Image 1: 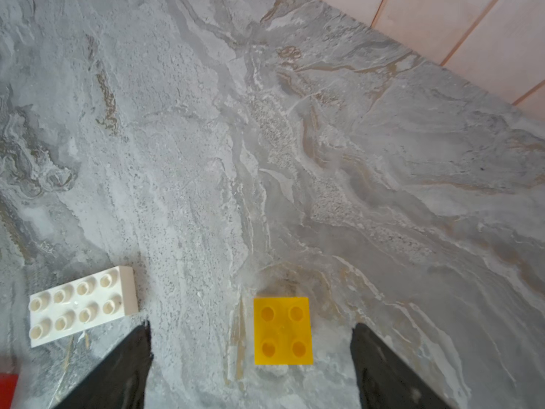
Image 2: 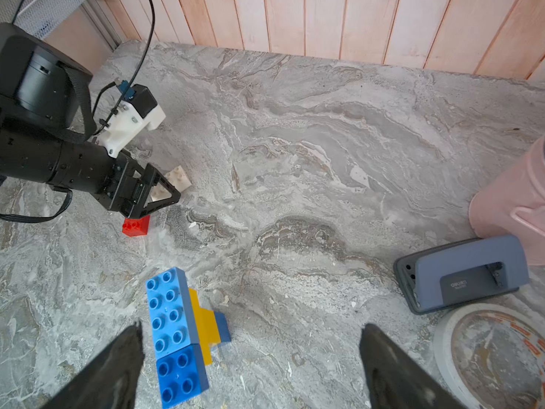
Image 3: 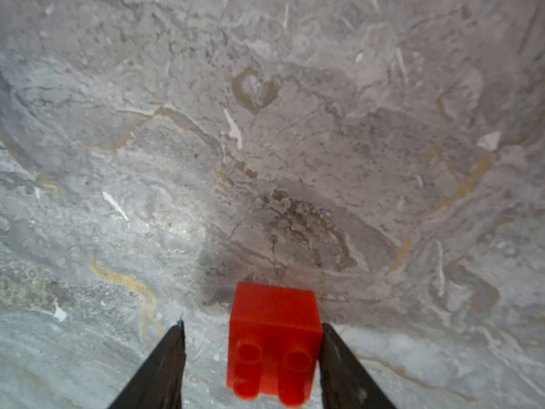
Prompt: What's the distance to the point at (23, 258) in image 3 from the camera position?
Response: Roughly 104 mm.

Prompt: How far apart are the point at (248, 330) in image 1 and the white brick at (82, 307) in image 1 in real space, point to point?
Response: Estimated: 115 mm.

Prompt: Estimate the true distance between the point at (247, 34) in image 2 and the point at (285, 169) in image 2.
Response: I'd say 323 mm.

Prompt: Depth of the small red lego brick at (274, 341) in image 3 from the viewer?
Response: Depth: 87 mm.

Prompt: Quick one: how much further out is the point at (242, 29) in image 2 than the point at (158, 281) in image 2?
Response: Around 295 mm deeper.

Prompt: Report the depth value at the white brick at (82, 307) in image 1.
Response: The white brick at (82, 307) in image 1 sits about 160 mm away.

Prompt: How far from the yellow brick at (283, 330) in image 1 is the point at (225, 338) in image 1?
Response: They're about 60 mm apart.

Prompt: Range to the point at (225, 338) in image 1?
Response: About 176 mm.

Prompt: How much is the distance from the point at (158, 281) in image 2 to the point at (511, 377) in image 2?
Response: Approximately 339 mm.

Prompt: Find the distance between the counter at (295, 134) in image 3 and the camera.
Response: It's 86 mm away.

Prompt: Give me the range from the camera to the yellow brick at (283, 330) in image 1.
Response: Close to 138 mm.

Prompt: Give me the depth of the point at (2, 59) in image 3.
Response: Close to 78 mm.

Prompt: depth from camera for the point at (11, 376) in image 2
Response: Somewhere near 323 mm.

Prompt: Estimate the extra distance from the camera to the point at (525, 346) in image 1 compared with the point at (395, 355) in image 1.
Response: Around 100 mm, I think.

